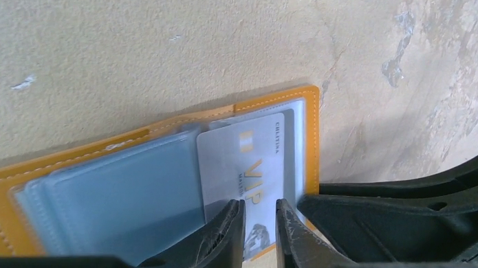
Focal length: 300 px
Prompt: Tell me how much farther the gripper must advance to line up with the card at column 241, row 150.
(A) 0.2 inches
(B) 0.5 inches
(C) 1.8 inches
(D) 0.9 inches
Response: (D) 0.9 inches

Prompt: pointing line of jaws within 2 inches of the card at column 241, row 150
(A) Yes
(B) No
Response: (A) Yes

